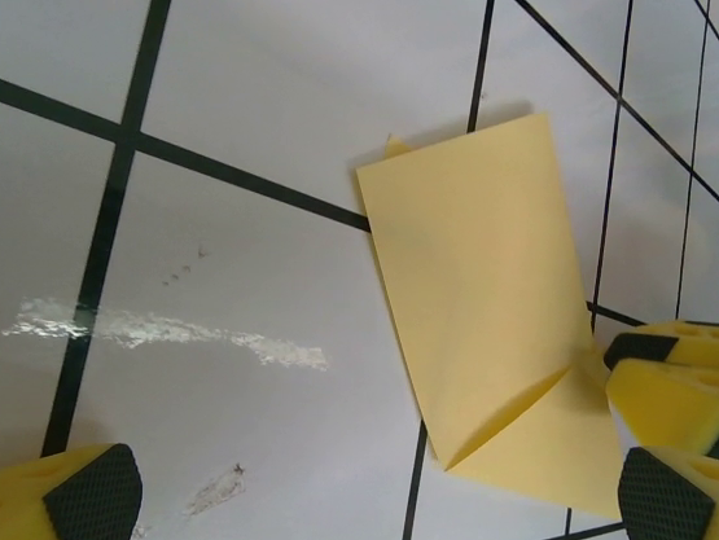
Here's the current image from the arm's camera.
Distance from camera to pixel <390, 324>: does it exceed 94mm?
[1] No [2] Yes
2

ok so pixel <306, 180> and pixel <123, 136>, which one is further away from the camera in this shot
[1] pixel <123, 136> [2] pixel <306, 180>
2

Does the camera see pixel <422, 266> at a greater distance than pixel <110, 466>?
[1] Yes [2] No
1

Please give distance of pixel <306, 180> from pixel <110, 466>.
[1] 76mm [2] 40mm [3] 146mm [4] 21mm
1

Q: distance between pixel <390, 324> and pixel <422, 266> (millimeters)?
21mm

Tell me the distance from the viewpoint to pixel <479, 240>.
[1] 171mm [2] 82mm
1

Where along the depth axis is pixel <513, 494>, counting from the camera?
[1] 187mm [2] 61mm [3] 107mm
1

